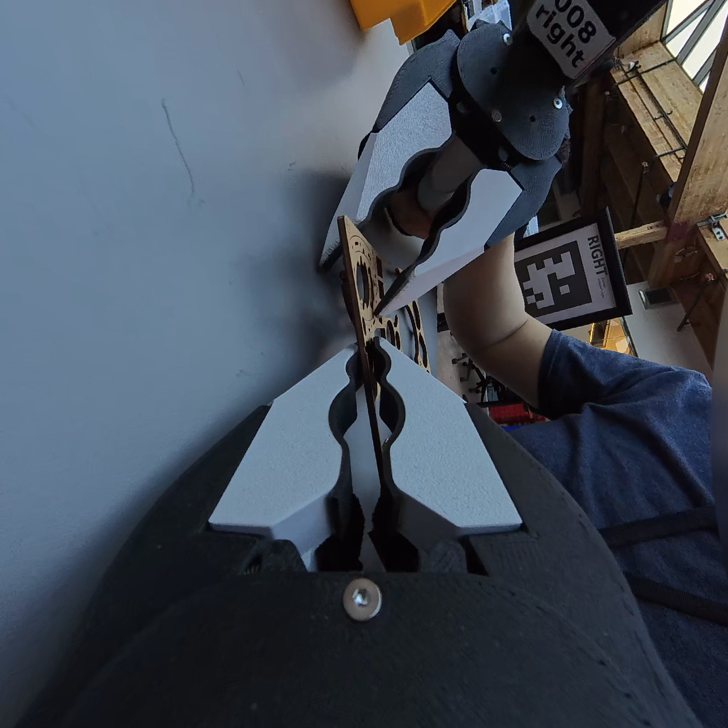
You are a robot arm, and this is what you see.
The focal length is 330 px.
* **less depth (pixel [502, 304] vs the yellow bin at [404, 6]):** yellow bin at [404, 6]
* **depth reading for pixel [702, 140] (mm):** 3444
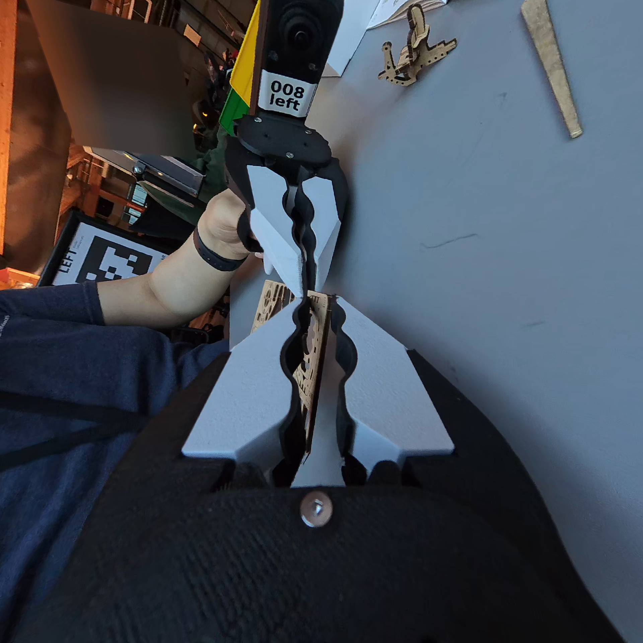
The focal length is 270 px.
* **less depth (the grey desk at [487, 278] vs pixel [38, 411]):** grey desk at [487, 278]
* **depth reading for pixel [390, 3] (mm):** 259
